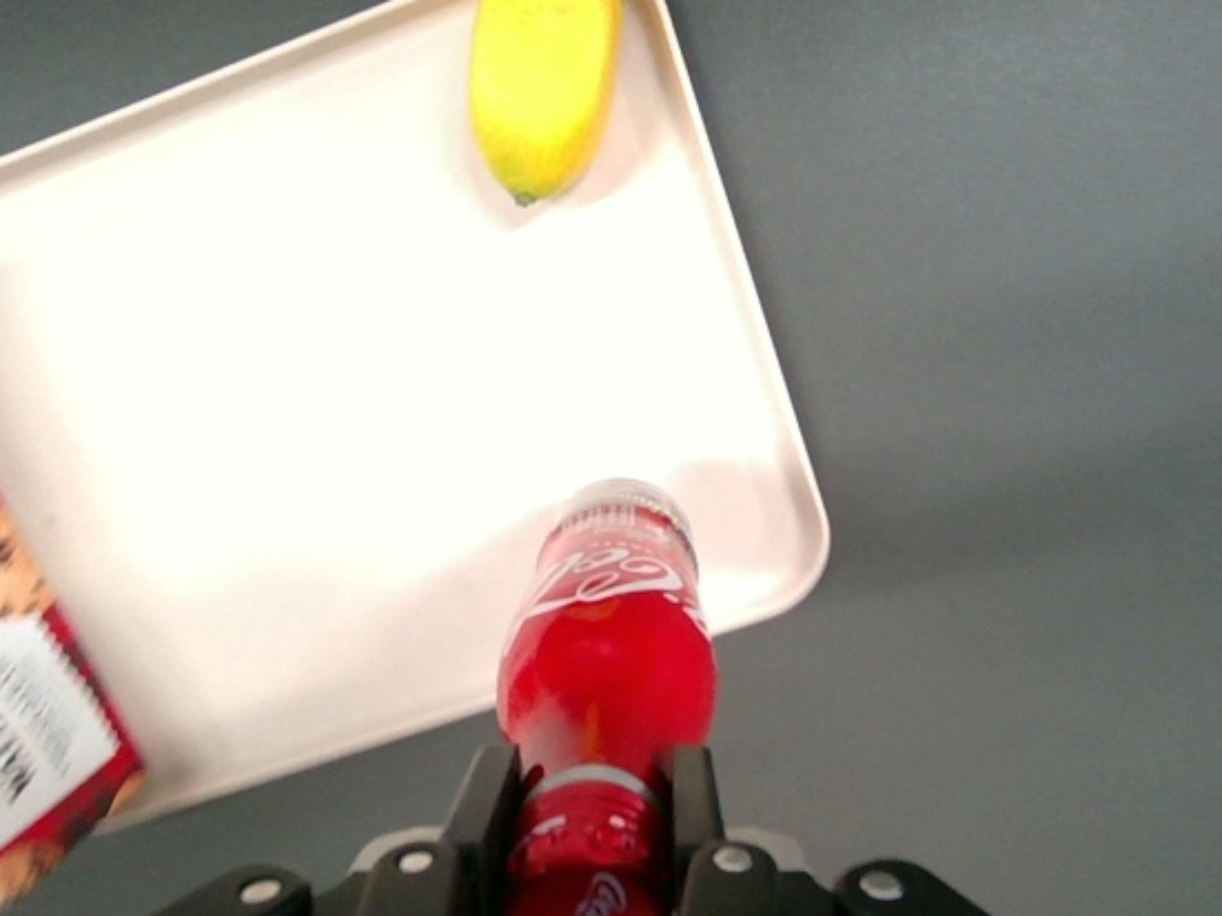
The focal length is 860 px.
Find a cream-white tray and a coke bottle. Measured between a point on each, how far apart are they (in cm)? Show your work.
Cream-white tray: pixel (320, 411), depth ≈ 33.8 cm
Coke bottle: pixel (608, 657), depth ≈ 18.2 cm
Offset across the image ≈ 13.8 cm
Depth offset = 33.8 − 18.2 = 15.6 cm
Total distance = √(offset across the image² + depth offset²) = √(13.8² + 15.6²) = 20.8 cm
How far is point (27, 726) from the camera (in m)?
0.320
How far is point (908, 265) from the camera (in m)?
0.328
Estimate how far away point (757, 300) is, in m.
0.330
